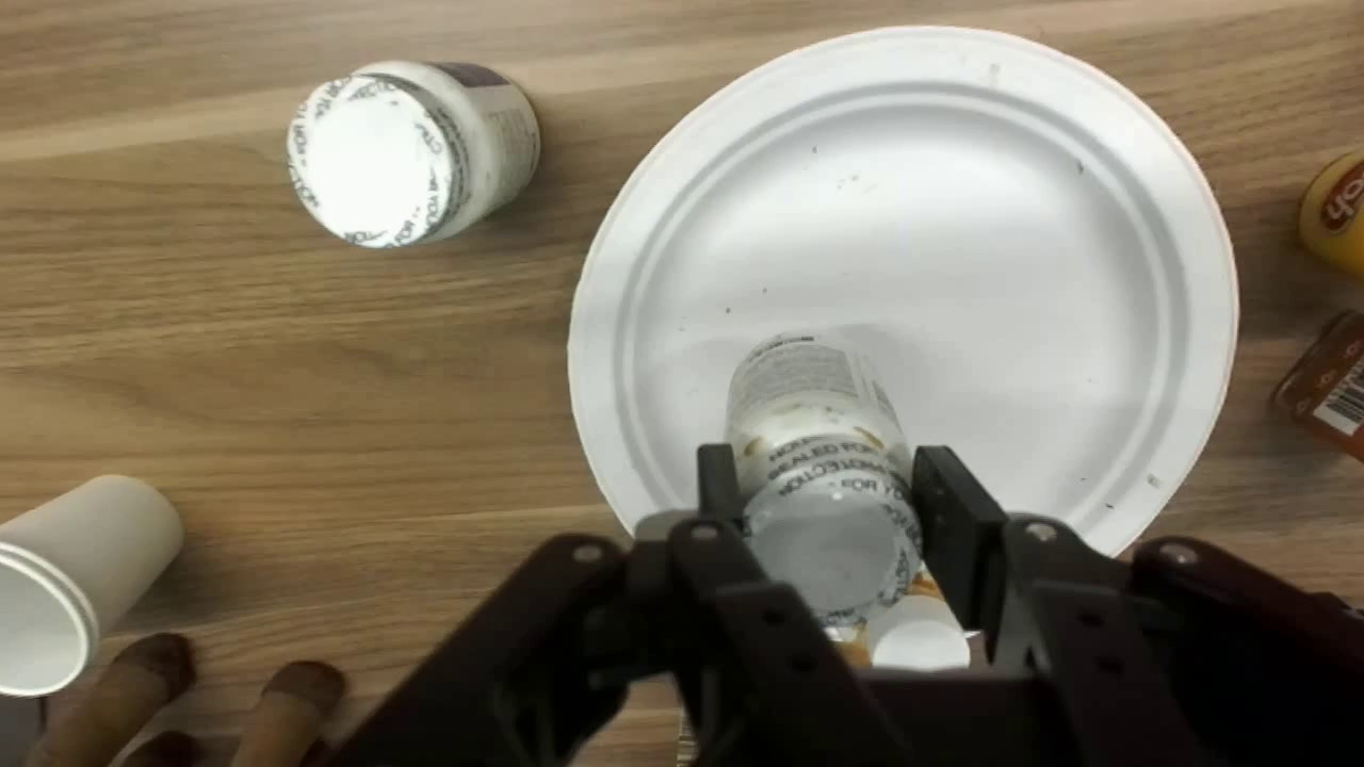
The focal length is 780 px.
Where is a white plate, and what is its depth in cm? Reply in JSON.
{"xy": [925, 193], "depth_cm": 25.7}
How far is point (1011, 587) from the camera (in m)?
0.11
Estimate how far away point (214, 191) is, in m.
0.27
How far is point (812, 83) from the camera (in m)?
0.23
